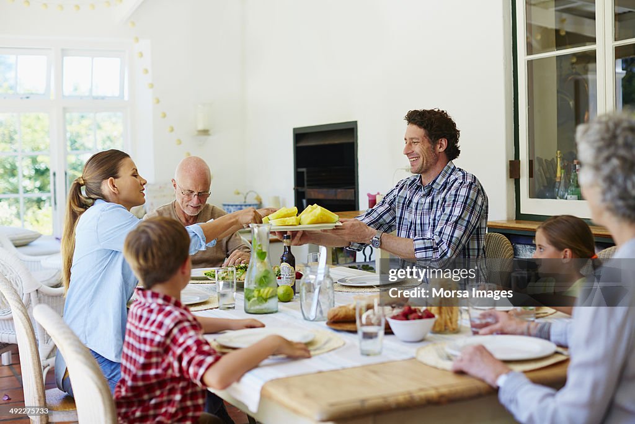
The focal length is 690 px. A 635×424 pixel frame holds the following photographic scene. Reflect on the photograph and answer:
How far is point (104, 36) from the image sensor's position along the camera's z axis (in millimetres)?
6758

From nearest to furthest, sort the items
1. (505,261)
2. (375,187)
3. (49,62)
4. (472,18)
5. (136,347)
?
1. (136,347)
2. (505,261)
3. (472,18)
4. (375,187)
5. (49,62)

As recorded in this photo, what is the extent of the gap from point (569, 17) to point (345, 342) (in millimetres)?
2811

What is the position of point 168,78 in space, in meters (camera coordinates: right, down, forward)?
(-1.50, -1.34, 6.91)

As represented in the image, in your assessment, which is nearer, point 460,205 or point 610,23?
point 460,205

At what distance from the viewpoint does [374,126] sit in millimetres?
5207

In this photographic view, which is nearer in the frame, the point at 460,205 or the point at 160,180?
the point at 460,205

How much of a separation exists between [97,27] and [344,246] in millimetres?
4792

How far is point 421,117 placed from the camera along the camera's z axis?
9.85 feet

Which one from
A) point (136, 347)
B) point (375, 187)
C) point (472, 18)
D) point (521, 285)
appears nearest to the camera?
point (136, 347)

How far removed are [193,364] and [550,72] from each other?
3.14 metres

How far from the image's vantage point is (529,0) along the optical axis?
3.99 meters

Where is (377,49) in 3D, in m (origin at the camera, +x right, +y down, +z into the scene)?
(0.45, -1.22, 5.14)

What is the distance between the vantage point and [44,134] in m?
6.85

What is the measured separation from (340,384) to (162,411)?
0.46 metres

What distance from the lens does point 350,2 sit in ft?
17.9

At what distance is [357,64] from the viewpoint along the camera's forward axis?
539 cm

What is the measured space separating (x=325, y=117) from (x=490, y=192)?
202cm

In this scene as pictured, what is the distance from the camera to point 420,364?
57.4 inches

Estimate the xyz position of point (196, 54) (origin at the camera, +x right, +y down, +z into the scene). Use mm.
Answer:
(-1239, -1610, 7020)

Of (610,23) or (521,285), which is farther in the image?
(610,23)

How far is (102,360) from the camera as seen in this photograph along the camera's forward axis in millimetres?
2141

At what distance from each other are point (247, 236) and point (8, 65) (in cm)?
324
